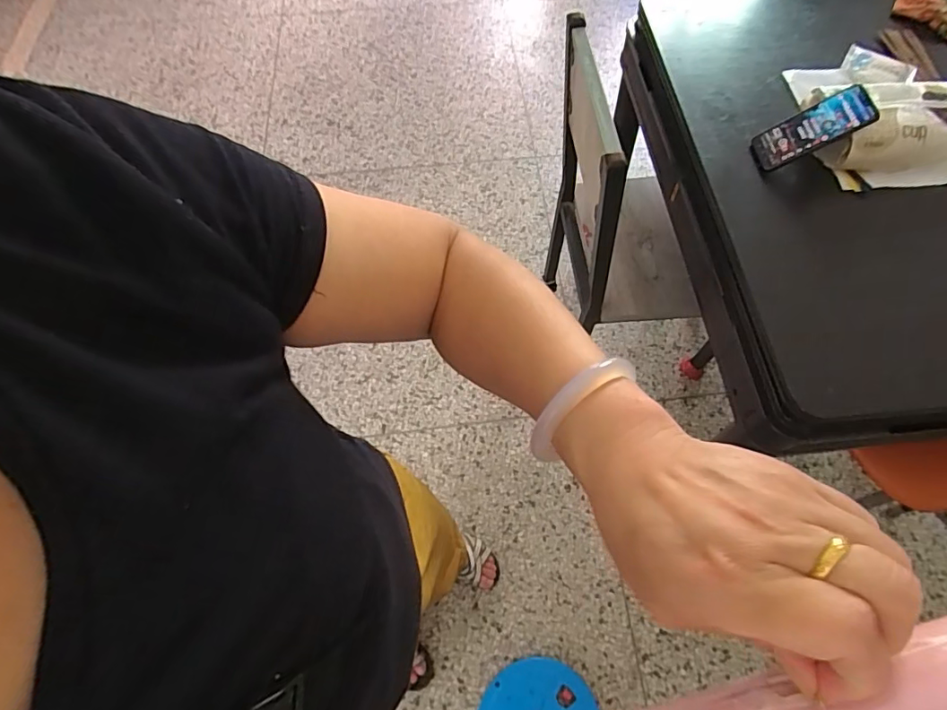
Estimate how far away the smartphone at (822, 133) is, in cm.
79.5
